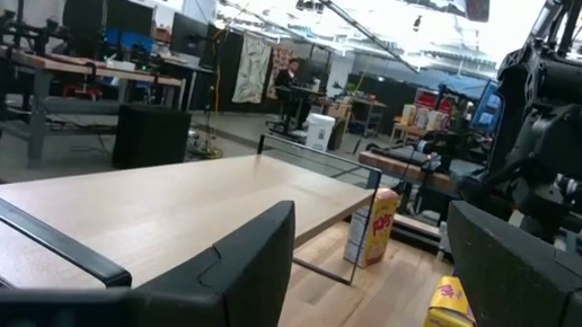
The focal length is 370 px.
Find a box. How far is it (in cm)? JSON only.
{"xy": [371, 242], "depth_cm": 61.1}
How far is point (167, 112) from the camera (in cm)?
329.1
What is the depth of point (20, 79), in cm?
297.8
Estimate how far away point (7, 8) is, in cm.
319.9
